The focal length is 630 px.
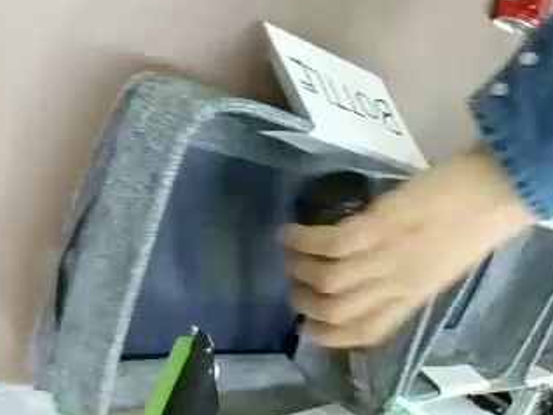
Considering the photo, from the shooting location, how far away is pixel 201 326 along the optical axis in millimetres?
485

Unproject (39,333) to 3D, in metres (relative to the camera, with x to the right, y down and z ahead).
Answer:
(-0.153, 0.080, 0.383)

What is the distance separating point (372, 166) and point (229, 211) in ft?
0.357

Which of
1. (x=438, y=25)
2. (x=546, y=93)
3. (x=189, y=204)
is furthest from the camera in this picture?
(x=438, y=25)

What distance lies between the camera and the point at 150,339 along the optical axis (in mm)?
450

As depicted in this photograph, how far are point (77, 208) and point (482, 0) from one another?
420 millimetres

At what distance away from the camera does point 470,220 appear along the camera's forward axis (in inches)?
14.14

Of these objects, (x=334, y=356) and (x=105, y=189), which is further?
(x=334, y=356)

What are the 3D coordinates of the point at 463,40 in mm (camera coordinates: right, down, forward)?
(175, -159, 569)

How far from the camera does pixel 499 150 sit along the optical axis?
1.146 ft

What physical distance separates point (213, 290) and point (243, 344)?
0.246 ft

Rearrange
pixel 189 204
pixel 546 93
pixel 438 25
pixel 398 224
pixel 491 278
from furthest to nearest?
pixel 491 278 > pixel 438 25 > pixel 189 204 > pixel 398 224 > pixel 546 93

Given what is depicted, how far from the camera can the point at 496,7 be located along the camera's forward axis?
575 millimetres

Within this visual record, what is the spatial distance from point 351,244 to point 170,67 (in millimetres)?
153

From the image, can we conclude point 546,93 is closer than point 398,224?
Yes

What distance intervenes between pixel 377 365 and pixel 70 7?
379 mm

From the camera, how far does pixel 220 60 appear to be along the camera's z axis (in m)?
0.400

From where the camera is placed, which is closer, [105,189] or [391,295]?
[105,189]

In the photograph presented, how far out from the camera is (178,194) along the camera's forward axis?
41.6 cm

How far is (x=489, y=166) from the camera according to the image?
13.97 inches

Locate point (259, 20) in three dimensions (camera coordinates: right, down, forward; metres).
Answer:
(-0.013, -0.123, 0.406)

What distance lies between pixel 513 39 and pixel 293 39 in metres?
0.329

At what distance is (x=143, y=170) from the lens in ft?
1.034
